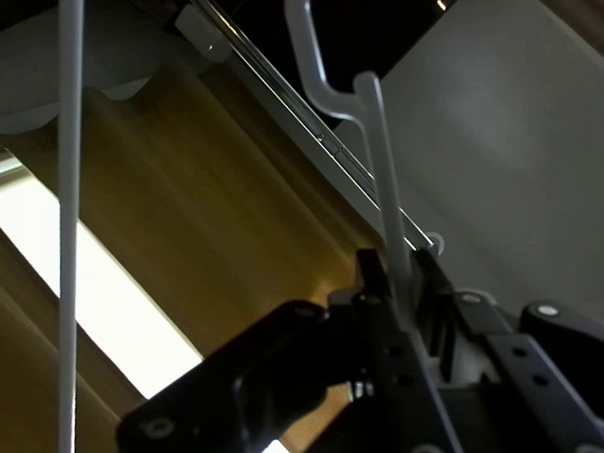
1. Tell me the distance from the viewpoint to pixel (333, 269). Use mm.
1635 mm
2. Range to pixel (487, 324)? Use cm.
11.4 cm
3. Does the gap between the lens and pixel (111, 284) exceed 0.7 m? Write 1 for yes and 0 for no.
1
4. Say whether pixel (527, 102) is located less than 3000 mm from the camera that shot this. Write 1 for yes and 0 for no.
1
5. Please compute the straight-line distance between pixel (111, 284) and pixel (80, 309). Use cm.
10.5 cm
